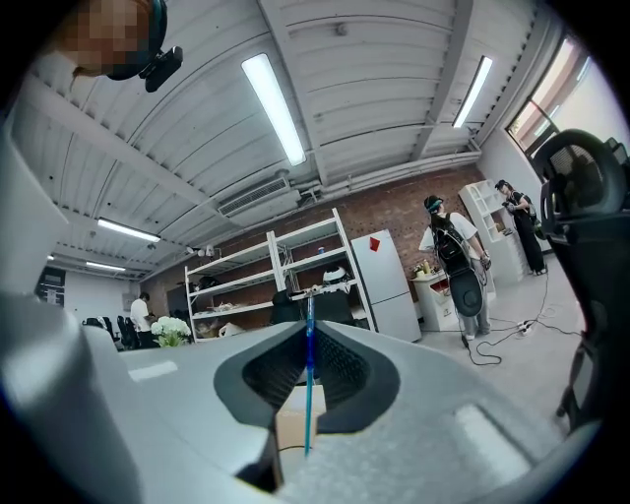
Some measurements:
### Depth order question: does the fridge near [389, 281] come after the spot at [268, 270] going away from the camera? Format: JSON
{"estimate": false}

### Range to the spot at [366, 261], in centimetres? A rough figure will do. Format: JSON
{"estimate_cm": 173}

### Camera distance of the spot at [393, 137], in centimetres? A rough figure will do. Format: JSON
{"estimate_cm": 186}

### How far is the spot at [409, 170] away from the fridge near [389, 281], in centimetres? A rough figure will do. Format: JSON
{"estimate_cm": 206}

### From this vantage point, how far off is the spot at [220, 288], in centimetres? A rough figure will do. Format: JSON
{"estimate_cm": 217}

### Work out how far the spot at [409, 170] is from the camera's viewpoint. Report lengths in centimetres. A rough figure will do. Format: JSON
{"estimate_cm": 221}

